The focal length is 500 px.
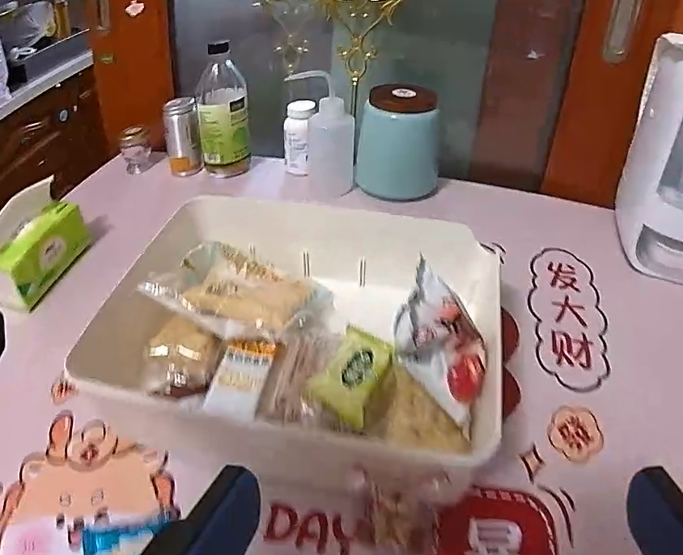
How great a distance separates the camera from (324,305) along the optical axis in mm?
485

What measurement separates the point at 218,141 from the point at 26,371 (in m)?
0.39

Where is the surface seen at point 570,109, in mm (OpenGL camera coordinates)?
(303, 241, -604)

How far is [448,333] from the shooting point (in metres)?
0.32

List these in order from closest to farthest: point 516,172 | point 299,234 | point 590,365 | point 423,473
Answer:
point 423,473, point 590,365, point 299,234, point 516,172

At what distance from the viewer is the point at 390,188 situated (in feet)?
2.06

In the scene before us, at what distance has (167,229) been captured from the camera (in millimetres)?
454

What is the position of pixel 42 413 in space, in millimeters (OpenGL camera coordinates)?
(-287, -114, -390)

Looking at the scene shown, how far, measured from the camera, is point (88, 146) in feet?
5.28

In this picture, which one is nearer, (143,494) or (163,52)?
(143,494)

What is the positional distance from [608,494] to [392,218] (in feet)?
1.00

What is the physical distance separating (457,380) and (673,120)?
0.36 metres

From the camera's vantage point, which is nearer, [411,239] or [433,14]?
[411,239]

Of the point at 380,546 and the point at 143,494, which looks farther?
the point at 143,494

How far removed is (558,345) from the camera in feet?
1.44

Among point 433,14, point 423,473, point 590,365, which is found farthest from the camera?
point 433,14

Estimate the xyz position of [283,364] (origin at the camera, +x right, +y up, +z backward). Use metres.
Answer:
(-0.049, -0.071, -0.408)

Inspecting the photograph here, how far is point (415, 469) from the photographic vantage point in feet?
0.90

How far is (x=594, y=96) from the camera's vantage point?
1.897ft

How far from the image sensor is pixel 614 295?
49.4 cm

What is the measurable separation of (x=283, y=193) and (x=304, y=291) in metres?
0.25

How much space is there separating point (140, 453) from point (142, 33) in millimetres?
637

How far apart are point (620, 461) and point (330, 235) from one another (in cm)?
33.4
